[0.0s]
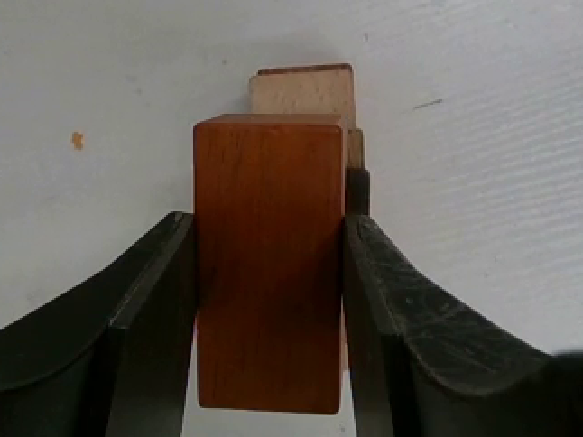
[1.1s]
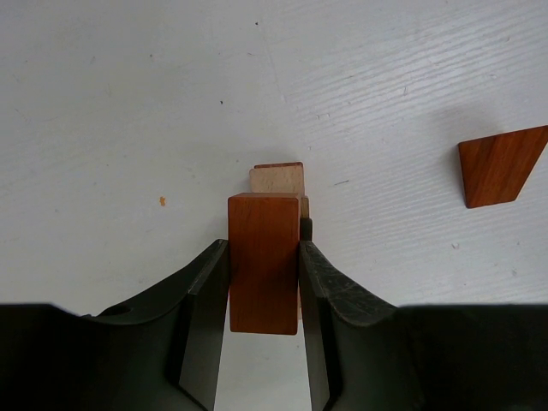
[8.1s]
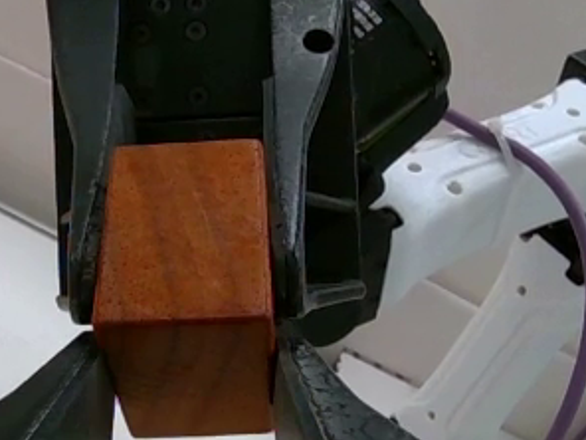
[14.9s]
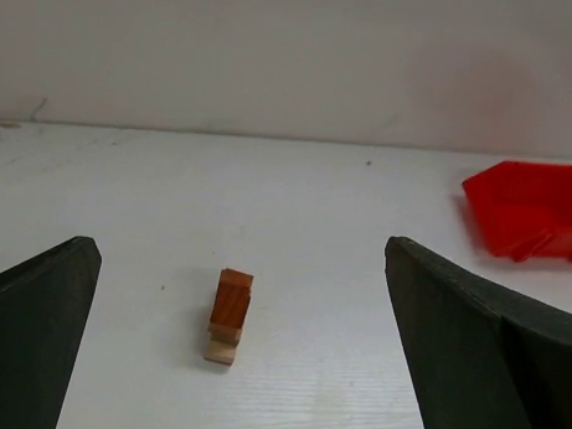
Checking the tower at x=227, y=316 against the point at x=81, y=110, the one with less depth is the tower at x=227, y=316.
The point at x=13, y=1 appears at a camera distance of 504 mm.
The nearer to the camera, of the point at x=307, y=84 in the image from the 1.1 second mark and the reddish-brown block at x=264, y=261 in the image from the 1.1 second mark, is the reddish-brown block at x=264, y=261 in the image from the 1.1 second mark.
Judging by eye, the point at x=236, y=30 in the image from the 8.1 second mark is 208 mm from the camera.
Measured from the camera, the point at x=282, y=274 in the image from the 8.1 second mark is 137 mm away.
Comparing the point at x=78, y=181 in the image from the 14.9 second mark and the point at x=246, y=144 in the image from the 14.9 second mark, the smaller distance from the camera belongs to the point at x=78, y=181 in the image from the 14.9 second mark.
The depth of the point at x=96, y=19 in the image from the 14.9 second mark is 534 mm.
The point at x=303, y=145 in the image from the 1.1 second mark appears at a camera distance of 212 mm.
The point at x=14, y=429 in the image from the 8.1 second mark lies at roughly 91 mm from the camera.
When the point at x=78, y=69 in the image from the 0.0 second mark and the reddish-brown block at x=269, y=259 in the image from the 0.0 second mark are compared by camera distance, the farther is the point at x=78, y=69 in the image from the 0.0 second mark.
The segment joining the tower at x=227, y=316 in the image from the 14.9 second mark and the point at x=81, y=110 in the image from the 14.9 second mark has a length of 372 mm.
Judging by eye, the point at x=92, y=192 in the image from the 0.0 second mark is 243 mm from the camera.
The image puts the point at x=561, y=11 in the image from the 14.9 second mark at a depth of 598 mm.
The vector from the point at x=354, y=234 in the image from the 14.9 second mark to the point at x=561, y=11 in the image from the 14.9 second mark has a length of 374 mm.
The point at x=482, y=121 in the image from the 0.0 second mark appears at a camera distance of 227 mm.
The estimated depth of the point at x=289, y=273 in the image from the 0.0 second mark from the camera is 144 mm.
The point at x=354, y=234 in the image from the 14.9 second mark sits 650 mm from the camera.
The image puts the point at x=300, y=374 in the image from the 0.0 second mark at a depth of 148 mm.
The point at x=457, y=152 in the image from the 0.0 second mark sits 229 mm from the camera.
